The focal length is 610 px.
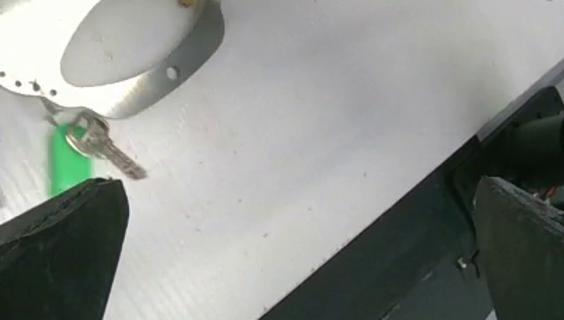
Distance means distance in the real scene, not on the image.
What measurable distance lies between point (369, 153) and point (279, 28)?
0.382ft

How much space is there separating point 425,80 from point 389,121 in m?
0.060

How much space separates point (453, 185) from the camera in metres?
0.508

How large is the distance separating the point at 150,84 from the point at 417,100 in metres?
0.229

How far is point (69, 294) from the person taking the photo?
0.392 ft

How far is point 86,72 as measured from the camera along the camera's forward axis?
36.4 centimetres

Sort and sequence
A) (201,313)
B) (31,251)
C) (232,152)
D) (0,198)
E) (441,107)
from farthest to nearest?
1. (441,107)
2. (232,152)
3. (201,313)
4. (0,198)
5. (31,251)

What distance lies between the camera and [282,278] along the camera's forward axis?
411mm

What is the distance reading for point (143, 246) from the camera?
36.6 cm

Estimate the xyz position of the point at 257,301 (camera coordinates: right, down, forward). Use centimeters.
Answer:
(-1.5, 9.0, 39.9)

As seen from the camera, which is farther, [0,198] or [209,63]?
[209,63]

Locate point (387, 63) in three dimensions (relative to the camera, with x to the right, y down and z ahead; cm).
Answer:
(8.7, -7.9, 49.1)

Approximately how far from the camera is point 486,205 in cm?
14.2

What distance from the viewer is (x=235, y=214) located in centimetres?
39.9

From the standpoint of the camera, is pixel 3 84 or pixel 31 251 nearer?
pixel 31 251

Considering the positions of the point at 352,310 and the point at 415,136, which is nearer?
the point at 352,310

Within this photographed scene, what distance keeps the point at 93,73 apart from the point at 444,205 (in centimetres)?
29.3

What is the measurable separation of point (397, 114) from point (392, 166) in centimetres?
4.4

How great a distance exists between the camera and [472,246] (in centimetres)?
50.6

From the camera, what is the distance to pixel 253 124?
41.7 centimetres

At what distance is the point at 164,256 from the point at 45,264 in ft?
0.878

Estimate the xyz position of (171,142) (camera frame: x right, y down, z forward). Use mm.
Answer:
(-69, -11, 385)

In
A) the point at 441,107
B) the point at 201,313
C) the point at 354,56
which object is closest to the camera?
the point at 201,313
